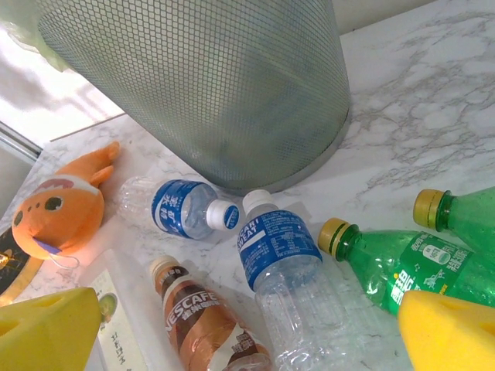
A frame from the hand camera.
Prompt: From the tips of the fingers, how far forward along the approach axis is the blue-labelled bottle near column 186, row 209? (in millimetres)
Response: Around 201 mm forward.

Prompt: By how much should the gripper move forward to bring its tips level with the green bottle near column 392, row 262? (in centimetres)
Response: It's 9 cm.

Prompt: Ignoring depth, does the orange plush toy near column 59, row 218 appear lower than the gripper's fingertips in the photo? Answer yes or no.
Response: No.

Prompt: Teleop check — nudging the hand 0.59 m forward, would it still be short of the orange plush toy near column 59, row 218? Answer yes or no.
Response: No.

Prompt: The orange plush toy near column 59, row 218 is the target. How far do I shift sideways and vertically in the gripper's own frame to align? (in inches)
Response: It's 10 in left and 5 in down in the gripper's frame.

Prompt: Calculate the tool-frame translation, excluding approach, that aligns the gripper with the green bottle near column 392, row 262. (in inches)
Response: The alignment correction needed for the green bottle near column 392, row 262 in gripper coordinates is 4 in right and 2 in down.

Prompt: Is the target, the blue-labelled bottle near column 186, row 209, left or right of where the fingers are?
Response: From what I can see, left.

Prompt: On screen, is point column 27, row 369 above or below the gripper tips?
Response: In the image, point column 27, row 369 is below the gripper tips.

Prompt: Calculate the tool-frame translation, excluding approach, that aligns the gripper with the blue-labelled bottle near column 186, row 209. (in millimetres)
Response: You'd move 64 mm left and 76 mm down.

